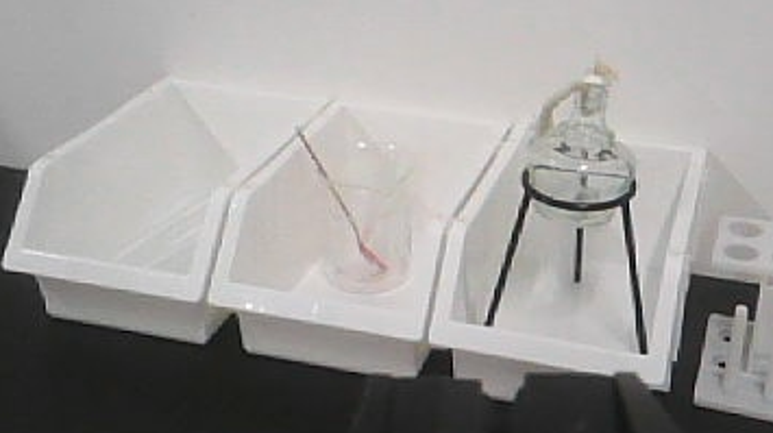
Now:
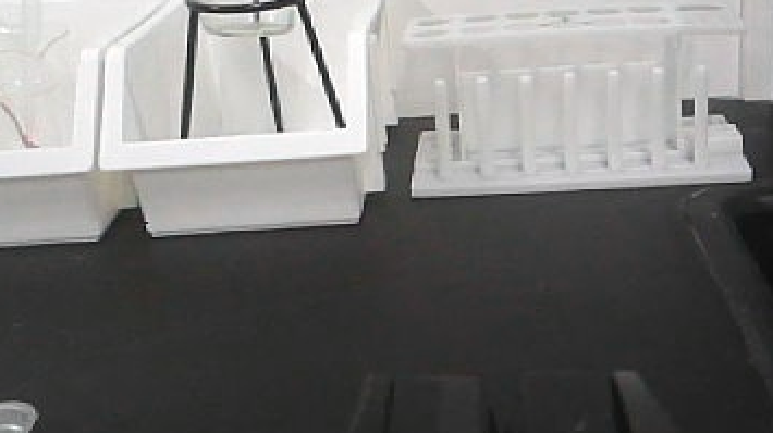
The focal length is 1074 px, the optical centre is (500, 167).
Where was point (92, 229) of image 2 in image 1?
[411, 370]
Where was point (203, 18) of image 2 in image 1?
[534, 203]
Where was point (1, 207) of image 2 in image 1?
[340, 342]
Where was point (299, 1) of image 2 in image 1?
[623, 201]
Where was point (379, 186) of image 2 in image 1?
[665, 382]
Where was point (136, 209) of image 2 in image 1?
[445, 349]
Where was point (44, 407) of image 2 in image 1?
out of view
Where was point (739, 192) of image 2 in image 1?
out of view
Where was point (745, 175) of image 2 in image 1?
out of view
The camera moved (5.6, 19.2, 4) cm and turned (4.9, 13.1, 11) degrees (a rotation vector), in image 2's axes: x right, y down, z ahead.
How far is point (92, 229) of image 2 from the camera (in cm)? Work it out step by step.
In image 1: (411, 370)
Lens distortion: small
Corrected for the turn = (411, 370) rotated by (-4.9, -13.1, -11) degrees = (204, 516)
Shift in y = 516 - 229 = 287 px
Pixels from centre = 516 - 167 = 349 px
Depth = (focal length · move down - pixels from centre · move ahead) / shift = (1074 · 19.2 - 349 · 4) / 287 = (20620.8 - 1396) / 287 = 19224.8 / 287 = 67.0 cm
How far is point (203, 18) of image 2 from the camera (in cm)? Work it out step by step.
In image 1: (534, 203)
Lens distortion: small
Corrected for the turn = (534, 203) rotated by (-4.9, -13.1, -11) degrees = (302, 313)
Shift in y = 313 - 18 = 295 px
Pixels from centre = 313 - 167 = 146 px
Depth = (focal length · move down - pixels from centre · move ahead) / shift = (1074 · 19.2 - 146 · 4) / 295 = (20620.8 - 584) / 295 = 20036.8 / 295 = 67.9 cm
